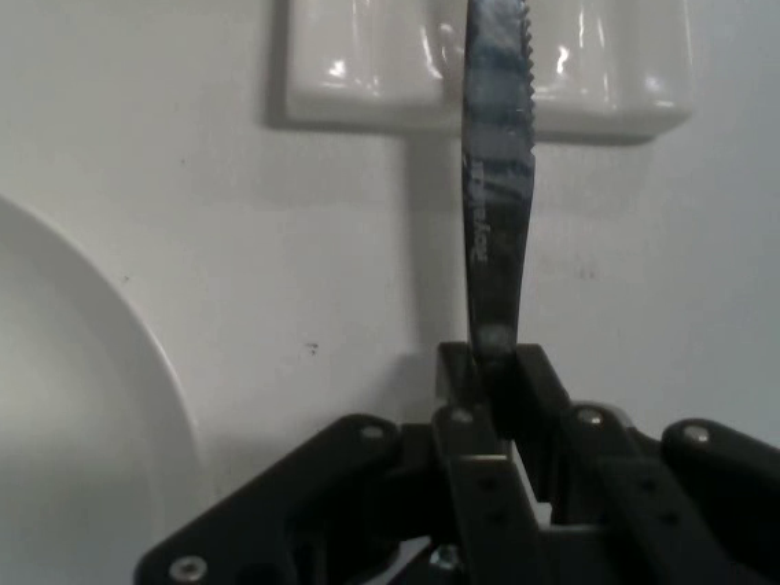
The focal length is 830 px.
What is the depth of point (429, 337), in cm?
21.0
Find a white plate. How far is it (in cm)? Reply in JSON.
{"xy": [24, 378], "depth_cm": 19.3}
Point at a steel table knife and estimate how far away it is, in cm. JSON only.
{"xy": [497, 158], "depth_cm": 18.6}
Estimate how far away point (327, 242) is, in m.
0.208
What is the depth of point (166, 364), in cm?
18.4
